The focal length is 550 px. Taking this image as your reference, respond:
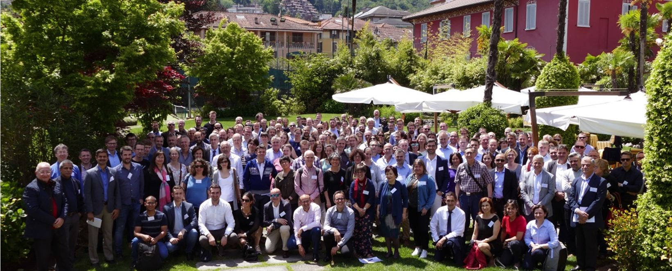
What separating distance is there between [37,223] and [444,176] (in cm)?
617

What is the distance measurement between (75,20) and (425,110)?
897 centimetres

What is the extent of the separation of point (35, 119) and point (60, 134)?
47cm

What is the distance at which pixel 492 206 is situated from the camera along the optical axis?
8344 millimetres

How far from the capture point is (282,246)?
8.94m

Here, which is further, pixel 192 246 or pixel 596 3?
pixel 596 3

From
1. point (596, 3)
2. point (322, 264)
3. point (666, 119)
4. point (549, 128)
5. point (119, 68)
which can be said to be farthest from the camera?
point (596, 3)

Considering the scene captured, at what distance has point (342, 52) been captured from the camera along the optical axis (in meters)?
35.0

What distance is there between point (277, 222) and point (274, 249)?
0.49 m

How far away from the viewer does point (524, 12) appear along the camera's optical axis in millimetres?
34750

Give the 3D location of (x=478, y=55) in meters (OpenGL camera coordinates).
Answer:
(9.36, 5.20, -36.12)

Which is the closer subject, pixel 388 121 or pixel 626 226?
pixel 626 226

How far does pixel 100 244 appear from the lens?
8.87 metres

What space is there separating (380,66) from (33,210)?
1086 inches

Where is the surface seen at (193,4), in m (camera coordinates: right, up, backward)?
(-4.78, 4.38, -18.45)

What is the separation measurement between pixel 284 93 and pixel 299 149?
25.3 m

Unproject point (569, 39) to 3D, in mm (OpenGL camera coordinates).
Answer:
(13716, 5607, -32406)

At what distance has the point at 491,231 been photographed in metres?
8.28

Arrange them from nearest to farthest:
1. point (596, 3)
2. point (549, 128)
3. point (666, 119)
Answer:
point (666, 119)
point (549, 128)
point (596, 3)

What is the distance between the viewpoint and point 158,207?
29.8ft

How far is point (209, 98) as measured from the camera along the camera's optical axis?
103ft

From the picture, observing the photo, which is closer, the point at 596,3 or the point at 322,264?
the point at 322,264

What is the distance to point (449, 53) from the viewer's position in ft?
118
